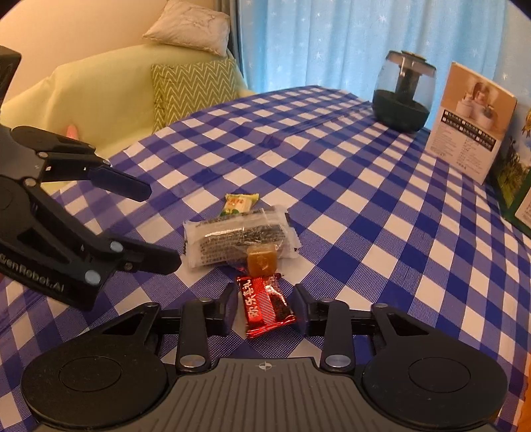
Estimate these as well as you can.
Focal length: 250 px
(1) I'd like to know the width of the amber candy seen at [262, 261].
Solution: about 0.021m
(2) which one is more distant the zigzag cushion or the amber candy seen at [262, 261]
Solution: the zigzag cushion
(3) What distance separates the red wrapped bar seen at [267, 305] from the yellow-green candy seen at [239, 202]?
Solution: about 0.103m
